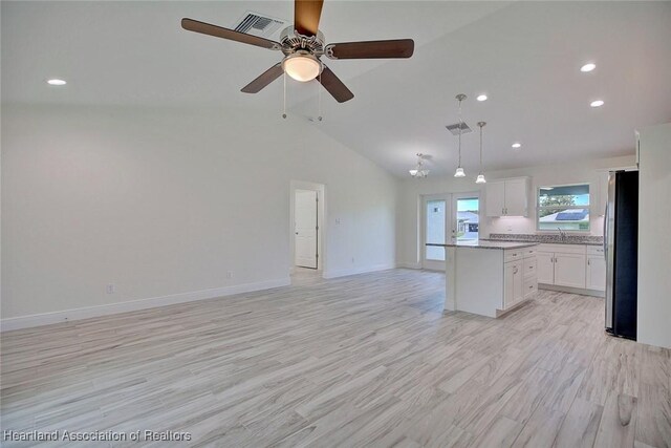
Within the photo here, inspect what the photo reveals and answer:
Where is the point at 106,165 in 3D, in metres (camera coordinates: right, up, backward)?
(-3.10, 0.79, -4.10)

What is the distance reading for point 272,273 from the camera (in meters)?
5.80

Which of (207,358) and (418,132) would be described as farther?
(418,132)

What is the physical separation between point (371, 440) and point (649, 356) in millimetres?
2921

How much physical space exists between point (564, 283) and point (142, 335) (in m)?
6.64

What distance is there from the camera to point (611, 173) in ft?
11.2

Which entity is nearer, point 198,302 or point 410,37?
point 410,37

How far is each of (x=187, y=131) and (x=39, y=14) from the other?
2.51 metres

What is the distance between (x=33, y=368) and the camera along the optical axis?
258 cm

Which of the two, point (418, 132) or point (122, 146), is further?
point (418, 132)

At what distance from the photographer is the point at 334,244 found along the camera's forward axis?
23.0 ft

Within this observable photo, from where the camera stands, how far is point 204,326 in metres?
3.60

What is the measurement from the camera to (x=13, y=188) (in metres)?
3.52

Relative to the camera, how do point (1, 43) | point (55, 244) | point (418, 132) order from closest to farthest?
1. point (1, 43)
2. point (55, 244)
3. point (418, 132)

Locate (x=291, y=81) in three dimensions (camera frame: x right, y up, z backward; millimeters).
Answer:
(-631, 2067, -4391)

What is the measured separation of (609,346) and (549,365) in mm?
979

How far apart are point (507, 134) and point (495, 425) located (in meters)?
4.73

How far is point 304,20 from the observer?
1.80 metres

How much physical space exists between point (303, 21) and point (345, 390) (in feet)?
8.12

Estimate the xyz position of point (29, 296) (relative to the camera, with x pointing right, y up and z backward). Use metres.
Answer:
(-3.65, -0.86, -3.62)

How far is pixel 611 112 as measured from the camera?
4207 mm

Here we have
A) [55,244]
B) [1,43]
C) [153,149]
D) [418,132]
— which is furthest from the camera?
[418,132]

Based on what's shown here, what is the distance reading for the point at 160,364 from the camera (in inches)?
104
